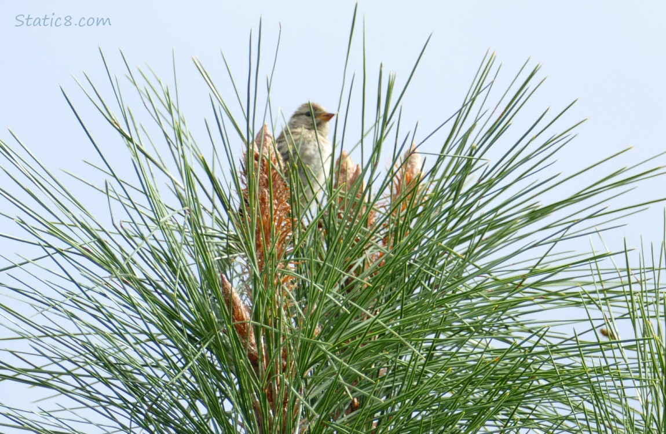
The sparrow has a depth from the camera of 762 mm.
